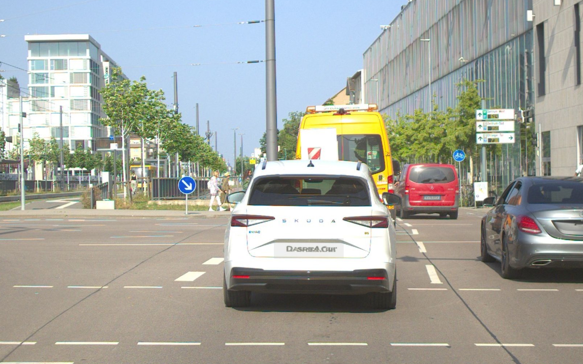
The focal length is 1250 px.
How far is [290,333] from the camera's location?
11.5 m

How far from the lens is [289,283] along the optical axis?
39.4ft

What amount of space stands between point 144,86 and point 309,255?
42.8m

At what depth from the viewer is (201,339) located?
11047mm

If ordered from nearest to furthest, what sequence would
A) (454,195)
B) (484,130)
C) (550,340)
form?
(550,340) → (454,195) → (484,130)

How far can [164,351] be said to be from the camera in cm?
1036

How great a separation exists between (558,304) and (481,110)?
50745 millimetres

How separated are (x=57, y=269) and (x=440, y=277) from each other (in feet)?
18.2

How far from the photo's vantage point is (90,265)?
19.1 meters

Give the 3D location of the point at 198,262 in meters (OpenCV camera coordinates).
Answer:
(-1.50, 1.28, 19.96)

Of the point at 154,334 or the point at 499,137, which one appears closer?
the point at 154,334

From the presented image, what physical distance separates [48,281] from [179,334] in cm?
543

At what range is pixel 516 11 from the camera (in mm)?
73141

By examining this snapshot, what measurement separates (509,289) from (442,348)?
217 inches

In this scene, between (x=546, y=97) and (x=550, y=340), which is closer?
(x=550, y=340)

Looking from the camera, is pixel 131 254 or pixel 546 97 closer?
pixel 131 254

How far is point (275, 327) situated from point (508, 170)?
217 ft

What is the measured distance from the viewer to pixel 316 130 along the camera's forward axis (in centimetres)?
2326

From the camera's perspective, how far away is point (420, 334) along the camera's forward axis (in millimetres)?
11513

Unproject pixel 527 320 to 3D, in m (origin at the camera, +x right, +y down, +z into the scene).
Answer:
(2.37, 1.38, 12.51)

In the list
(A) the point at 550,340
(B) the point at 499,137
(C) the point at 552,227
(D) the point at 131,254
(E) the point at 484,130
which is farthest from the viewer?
(E) the point at 484,130

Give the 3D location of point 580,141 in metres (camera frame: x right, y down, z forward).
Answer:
(13.46, -1.88, 58.31)

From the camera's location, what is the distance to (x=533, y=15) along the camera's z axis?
68.6 m
